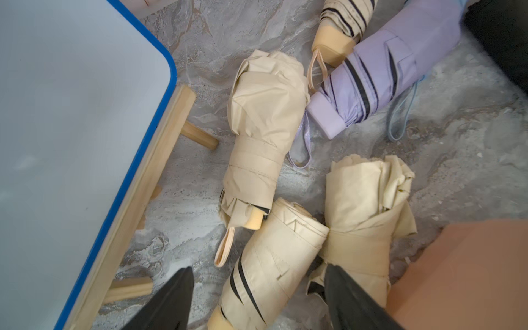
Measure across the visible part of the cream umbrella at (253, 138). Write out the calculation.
Real span ≈ 17.0 cm
Edges: (224, 223), (284, 54)
Span in pixels = sqrt((284 - 224)^2 + (223 - 54)^2) = 179 px
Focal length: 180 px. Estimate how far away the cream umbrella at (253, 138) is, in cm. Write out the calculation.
Depth = focal length * real span / span in pixels = 180 * 17.0 / 179 = 17.1 cm
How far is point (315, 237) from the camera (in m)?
0.18
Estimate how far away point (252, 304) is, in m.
0.18
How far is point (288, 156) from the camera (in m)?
0.23
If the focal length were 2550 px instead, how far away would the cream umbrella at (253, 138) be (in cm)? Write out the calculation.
Depth = focal length * real span / span in pixels = 2550 * 17.0 / 179 = 242.2 cm
